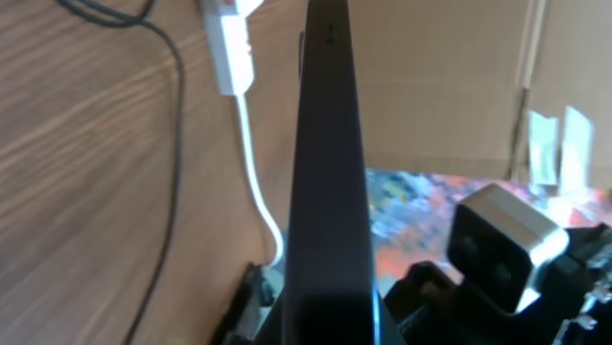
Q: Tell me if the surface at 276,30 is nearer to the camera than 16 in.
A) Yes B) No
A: B) No
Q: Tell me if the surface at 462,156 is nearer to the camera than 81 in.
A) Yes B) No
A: A) Yes
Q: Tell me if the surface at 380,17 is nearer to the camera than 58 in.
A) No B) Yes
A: B) Yes
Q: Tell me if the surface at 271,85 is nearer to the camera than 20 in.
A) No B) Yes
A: A) No
